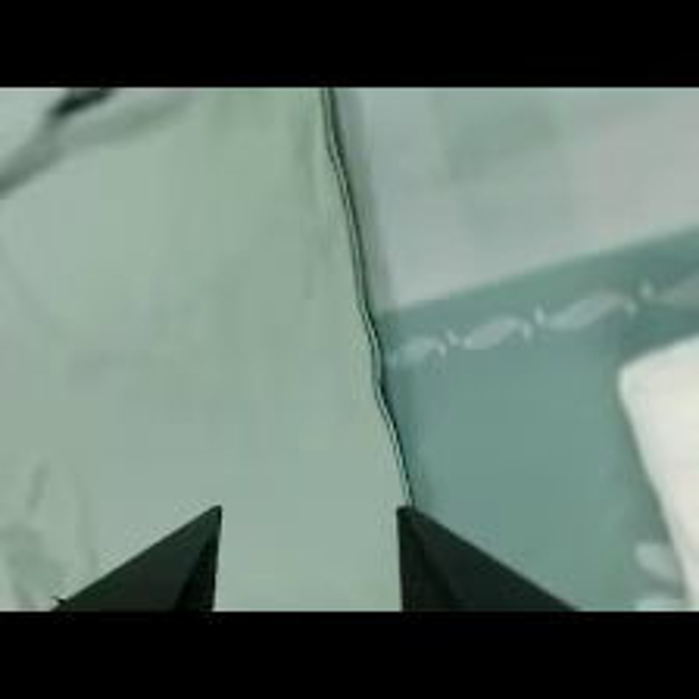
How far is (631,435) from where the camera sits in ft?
0.813

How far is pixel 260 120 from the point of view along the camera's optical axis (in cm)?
33.3

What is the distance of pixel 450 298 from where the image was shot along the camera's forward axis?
0.287 m

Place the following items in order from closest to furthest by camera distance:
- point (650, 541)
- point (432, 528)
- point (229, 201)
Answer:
1. point (432, 528)
2. point (650, 541)
3. point (229, 201)

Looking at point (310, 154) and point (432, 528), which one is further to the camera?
point (310, 154)

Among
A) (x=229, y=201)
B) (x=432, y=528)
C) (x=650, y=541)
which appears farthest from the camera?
(x=229, y=201)

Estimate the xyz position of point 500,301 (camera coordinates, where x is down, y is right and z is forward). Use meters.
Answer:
(-0.033, 0.075, 0.273)

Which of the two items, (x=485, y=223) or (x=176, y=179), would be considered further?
(x=176, y=179)

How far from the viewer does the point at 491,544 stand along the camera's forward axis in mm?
295

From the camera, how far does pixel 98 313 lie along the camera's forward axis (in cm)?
45.6

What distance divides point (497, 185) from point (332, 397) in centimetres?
12.3

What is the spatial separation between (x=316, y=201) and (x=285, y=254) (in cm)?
3.1

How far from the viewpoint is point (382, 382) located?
31.8 cm

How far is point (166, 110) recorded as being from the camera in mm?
372

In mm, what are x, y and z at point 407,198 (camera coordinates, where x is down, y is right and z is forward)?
(-78, 43, 293)

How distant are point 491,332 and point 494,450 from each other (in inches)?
1.87

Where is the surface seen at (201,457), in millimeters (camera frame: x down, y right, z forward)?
(40, -60, 417)

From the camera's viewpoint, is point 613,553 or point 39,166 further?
point 39,166

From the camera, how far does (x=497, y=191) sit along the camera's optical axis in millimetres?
267

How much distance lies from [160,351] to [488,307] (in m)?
0.212

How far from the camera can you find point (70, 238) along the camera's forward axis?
0.459 m

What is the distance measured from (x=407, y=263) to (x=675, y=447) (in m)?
0.123

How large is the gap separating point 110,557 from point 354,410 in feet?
0.782
